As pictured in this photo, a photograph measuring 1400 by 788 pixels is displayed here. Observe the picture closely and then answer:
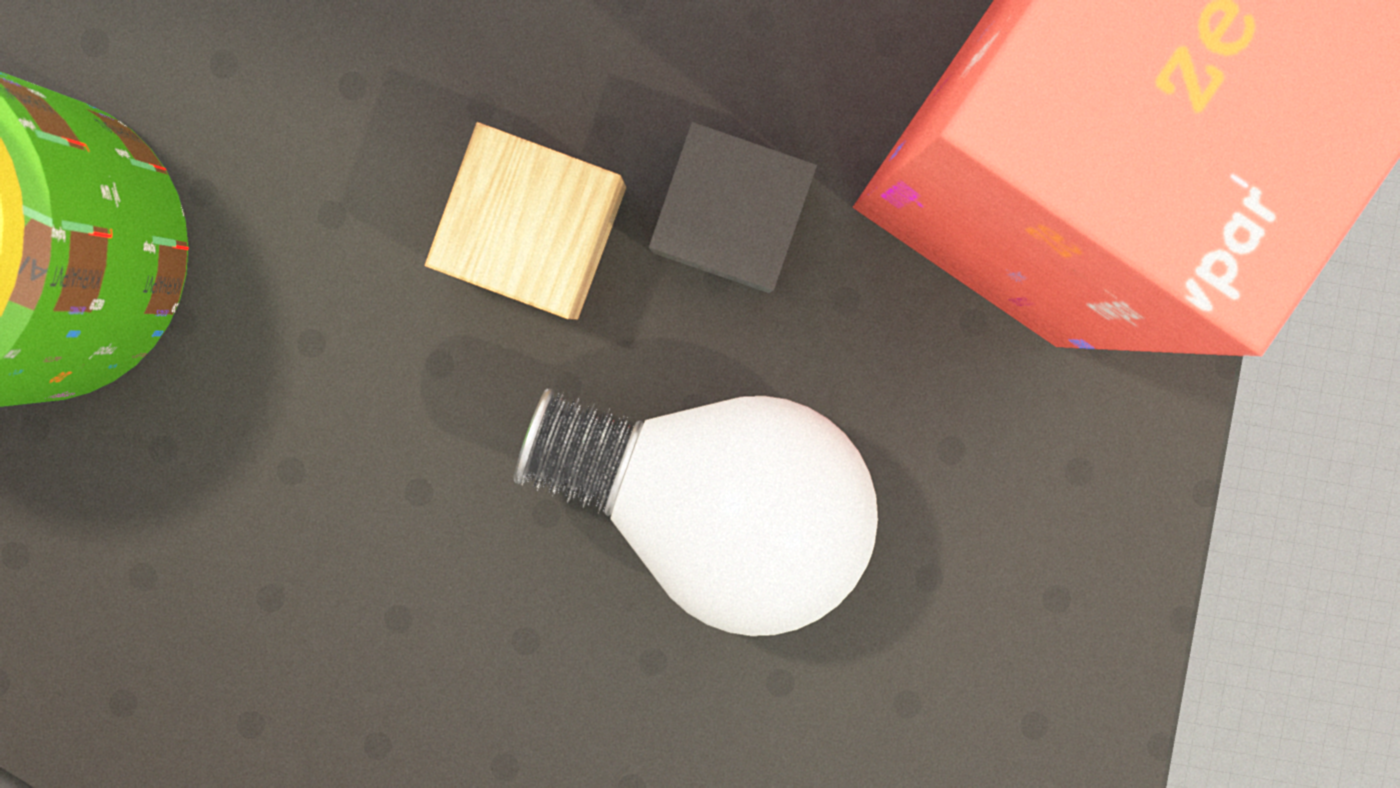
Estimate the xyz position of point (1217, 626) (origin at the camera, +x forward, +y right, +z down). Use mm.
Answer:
(1124, 324, 145)

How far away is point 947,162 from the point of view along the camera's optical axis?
1.049 ft

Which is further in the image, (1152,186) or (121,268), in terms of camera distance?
(121,268)

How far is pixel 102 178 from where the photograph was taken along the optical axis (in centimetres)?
41.0

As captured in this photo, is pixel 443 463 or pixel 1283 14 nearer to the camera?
pixel 1283 14

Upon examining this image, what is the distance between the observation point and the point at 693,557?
16.74 inches

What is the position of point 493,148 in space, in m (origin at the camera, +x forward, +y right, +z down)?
(0.438, -0.050, -0.060)

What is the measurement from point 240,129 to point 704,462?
15.7 cm

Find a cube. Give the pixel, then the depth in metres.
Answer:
(732, 208), 0.443 metres

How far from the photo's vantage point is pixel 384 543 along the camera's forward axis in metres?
0.479

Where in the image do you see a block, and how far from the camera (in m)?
[526,222], 0.439 m

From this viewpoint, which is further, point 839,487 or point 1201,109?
point 839,487

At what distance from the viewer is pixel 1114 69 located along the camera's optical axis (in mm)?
299

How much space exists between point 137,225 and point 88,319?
3.2cm

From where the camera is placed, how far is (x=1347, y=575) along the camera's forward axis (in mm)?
1123

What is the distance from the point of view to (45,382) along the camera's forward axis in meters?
0.418

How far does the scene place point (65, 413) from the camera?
47.8 centimetres

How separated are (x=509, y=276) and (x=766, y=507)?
0.280 feet

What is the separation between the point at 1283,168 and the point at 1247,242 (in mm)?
14
